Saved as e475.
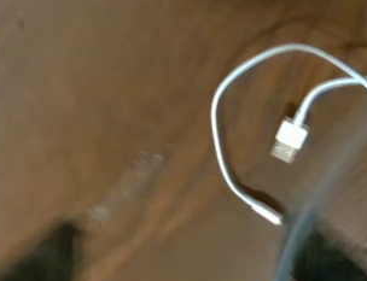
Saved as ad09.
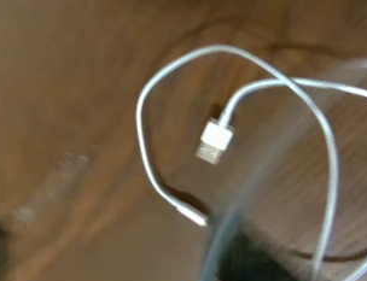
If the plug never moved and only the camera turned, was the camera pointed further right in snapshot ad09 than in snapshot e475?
yes

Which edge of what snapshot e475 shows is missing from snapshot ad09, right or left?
left

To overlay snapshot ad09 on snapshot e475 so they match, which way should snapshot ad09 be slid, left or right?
right

